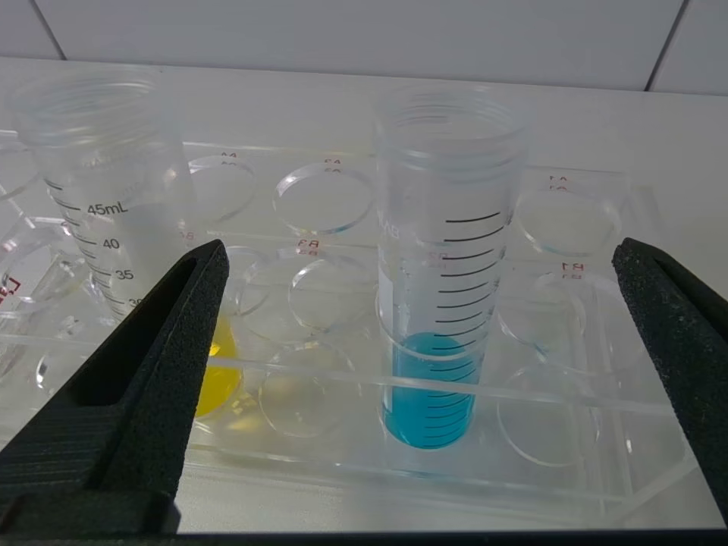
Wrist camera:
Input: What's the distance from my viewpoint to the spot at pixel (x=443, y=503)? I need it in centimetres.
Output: 16.8
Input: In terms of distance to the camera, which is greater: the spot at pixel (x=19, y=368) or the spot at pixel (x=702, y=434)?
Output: spot at pixel (x=19, y=368)
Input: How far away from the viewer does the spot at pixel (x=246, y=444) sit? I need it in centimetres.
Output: 18.2
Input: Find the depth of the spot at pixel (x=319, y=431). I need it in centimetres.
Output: 18.2
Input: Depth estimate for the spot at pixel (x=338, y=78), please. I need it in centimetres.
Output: 33.2
